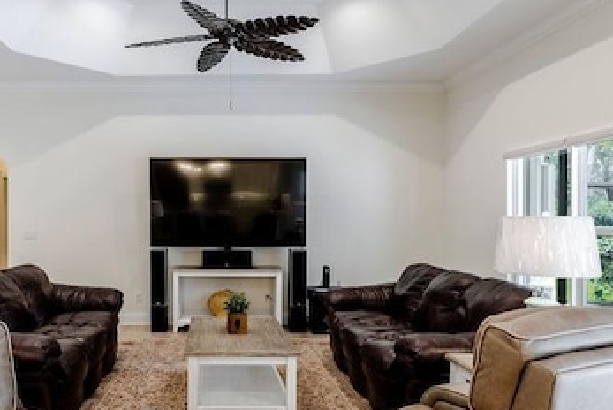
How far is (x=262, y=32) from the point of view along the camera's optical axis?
140 inches

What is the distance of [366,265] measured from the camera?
20.7 ft

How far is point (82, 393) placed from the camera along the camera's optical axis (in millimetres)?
3258

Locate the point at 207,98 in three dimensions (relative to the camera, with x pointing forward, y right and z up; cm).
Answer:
(599, -123, 130)

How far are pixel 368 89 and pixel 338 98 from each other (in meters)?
0.38

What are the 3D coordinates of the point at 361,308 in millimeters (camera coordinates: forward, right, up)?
(4598, 459, -913)

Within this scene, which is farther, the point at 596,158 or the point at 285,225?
the point at 285,225

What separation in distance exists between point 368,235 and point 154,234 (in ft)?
8.45

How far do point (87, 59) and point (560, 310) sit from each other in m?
5.03

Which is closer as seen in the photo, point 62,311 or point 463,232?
point 62,311

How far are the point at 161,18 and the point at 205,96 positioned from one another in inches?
44.6

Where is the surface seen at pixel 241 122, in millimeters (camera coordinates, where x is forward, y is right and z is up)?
(6053, -822, 1007)

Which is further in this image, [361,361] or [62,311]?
[62,311]

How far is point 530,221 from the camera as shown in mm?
2611

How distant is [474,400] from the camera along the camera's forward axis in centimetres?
138

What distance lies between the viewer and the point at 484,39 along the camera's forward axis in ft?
15.6

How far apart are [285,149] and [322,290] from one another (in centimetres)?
177

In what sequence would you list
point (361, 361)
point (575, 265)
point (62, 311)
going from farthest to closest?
point (62, 311) > point (361, 361) > point (575, 265)

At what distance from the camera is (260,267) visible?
5976 mm

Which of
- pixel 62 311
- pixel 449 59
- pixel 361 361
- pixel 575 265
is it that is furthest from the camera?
pixel 449 59

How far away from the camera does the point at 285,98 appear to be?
20.2 feet

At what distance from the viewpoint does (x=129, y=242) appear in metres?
5.90

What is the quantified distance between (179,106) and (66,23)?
160 centimetres
